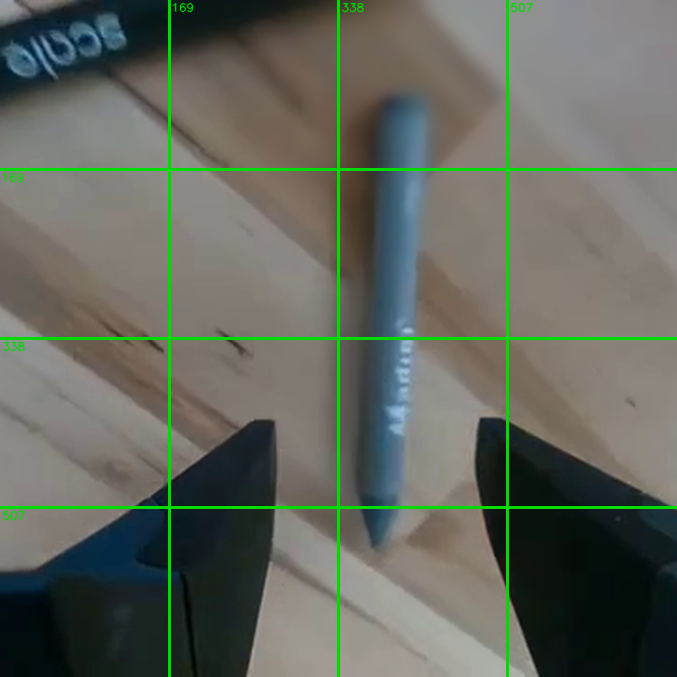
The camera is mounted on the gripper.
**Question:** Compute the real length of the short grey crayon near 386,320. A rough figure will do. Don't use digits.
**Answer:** four inches

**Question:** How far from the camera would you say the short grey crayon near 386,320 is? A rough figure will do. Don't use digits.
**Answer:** four inches

